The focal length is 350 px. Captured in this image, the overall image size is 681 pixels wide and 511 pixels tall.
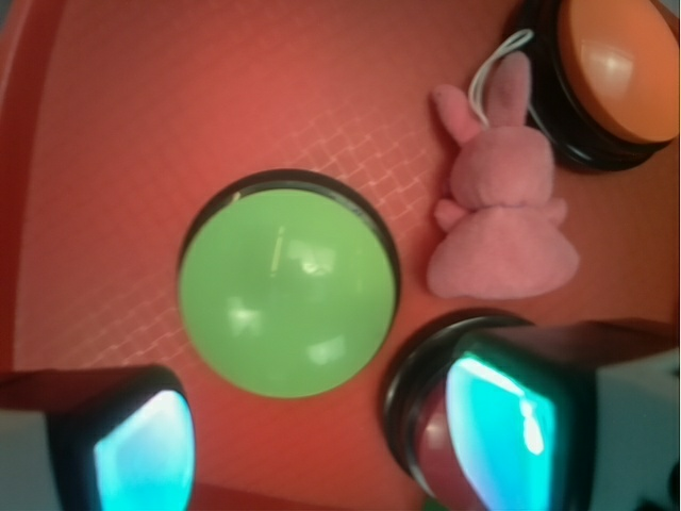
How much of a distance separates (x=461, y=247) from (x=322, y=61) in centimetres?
8.8

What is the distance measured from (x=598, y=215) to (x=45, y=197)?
0.236 meters

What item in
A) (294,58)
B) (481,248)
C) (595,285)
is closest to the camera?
(481,248)

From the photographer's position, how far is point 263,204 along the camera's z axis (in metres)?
0.108

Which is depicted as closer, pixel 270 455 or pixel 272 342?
pixel 272 342

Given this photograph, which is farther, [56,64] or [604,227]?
[604,227]

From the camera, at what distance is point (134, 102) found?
0.431 feet

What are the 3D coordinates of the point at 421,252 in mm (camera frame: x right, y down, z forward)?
(41, -3, 146)

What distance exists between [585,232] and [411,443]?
0.118 m

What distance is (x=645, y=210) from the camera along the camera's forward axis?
0.489 feet

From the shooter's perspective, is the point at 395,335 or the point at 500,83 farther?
the point at 395,335

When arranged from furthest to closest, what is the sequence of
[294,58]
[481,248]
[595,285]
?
[595,285], [294,58], [481,248]

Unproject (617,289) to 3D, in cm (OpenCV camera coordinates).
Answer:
(13.7, 1.3, 15.4)

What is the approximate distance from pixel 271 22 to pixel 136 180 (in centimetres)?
8.1

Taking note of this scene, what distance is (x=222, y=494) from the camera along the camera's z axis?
0.156 meters

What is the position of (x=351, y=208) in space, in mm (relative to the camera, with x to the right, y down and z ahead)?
(9, -17, 113)

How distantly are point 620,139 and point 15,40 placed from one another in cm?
22.9

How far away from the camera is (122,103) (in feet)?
0.431

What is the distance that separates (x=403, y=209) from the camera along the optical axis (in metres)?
0.143

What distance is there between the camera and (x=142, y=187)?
0.136 meters

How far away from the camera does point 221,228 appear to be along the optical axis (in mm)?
109

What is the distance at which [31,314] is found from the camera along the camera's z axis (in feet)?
0.463

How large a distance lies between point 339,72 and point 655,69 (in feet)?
0.378
